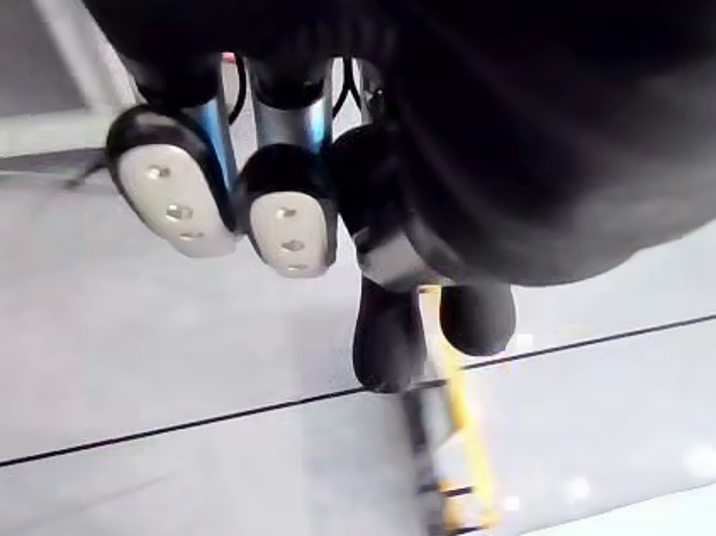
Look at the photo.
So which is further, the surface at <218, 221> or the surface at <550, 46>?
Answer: I think the surface at <218, 221>.
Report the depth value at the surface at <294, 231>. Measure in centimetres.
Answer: It's 11.6 cm away.
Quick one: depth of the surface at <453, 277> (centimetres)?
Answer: Around 8.9 cm.
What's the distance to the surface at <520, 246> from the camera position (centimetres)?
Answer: 7.2 cm from the camera.
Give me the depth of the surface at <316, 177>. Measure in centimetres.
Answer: I'd say 11.0 cm.
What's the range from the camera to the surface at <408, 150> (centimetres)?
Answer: Roughly 6.5 cm from the viewpoint.
